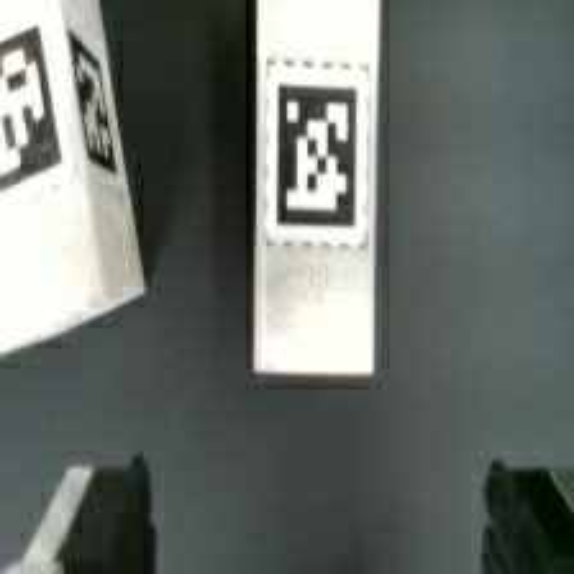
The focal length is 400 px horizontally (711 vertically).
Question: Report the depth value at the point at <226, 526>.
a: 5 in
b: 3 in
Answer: a

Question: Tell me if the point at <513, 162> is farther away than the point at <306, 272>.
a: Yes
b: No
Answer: a

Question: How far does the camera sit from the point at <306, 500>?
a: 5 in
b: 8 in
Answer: a

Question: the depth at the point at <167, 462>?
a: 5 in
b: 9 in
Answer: a

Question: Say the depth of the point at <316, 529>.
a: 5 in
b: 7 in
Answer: a

